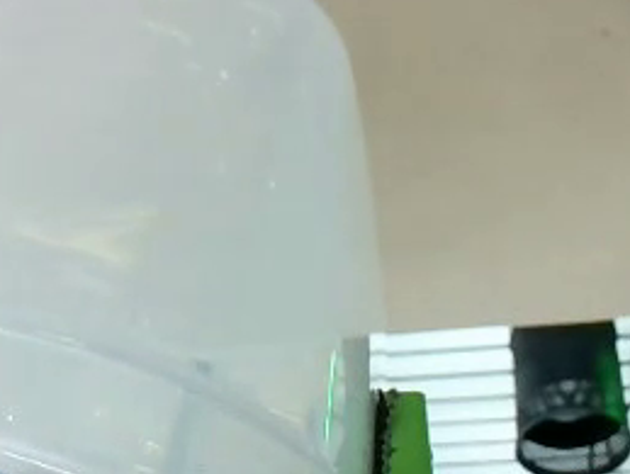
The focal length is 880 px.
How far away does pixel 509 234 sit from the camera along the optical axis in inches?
15.13

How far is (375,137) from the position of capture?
0.357 metres

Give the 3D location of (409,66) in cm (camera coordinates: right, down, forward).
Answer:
(3.6, -6.5, 33.2)

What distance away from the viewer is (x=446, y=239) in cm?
39.0

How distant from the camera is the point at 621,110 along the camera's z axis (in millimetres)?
334

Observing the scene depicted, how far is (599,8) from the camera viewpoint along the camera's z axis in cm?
30.6

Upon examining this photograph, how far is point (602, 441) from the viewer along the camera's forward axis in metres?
0.565

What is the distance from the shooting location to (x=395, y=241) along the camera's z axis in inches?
15.53

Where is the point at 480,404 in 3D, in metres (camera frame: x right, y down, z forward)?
(0.131, 0.134, 0.689)

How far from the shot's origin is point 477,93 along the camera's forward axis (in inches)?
13.26

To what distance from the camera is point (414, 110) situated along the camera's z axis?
0.345 metres

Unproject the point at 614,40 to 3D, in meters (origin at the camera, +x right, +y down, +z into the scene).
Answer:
(0.112, -0.074, 0.314)
